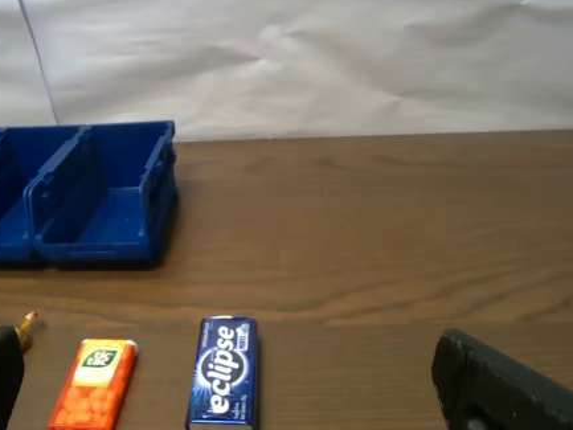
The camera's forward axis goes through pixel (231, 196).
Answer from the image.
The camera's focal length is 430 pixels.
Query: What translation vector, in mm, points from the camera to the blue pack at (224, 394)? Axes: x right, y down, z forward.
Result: [-4, 113, 246]
